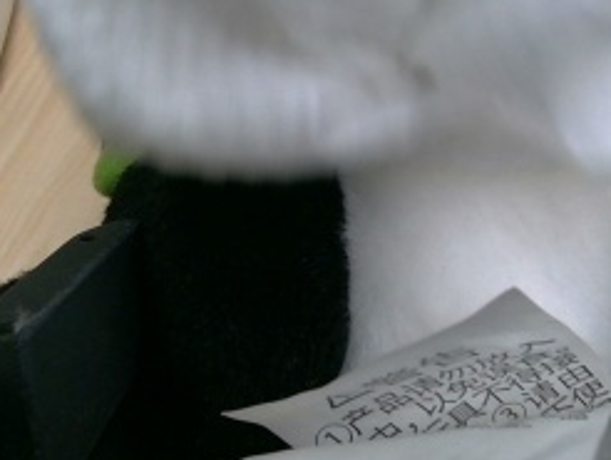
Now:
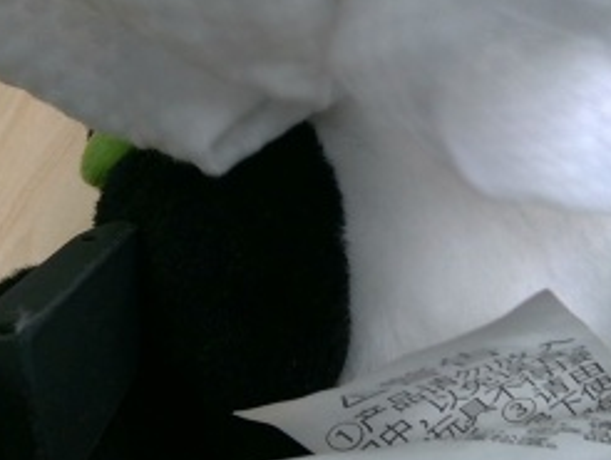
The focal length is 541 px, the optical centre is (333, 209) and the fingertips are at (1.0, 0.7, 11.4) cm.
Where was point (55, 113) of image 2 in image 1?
[74, 125]
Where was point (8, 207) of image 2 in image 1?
[23, 218]
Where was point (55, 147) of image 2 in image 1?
[71, 160]
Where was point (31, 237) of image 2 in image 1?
[45, 249]
